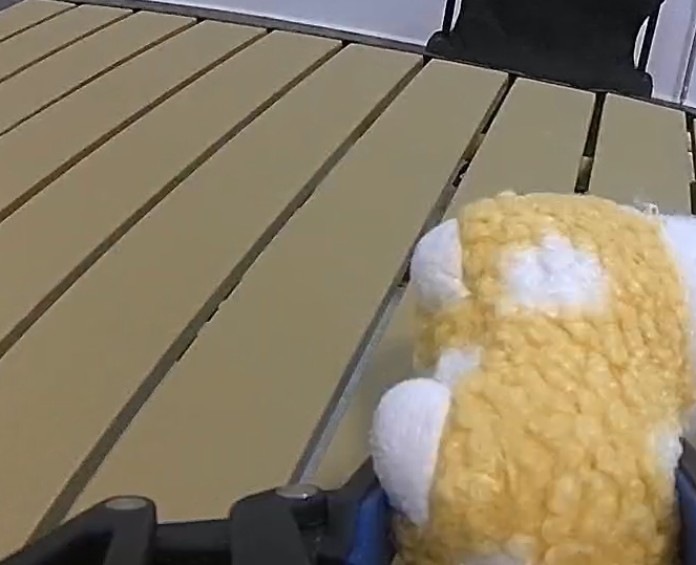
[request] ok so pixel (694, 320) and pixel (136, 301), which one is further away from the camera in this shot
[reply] pixel (136, 301)
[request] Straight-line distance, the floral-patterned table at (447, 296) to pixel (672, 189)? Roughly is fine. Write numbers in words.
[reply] no floral-patterned table in this image
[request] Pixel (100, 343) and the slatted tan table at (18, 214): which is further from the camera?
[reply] the slatted tan table at (18, 214)
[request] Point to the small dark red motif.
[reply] no small dark red motif in this image
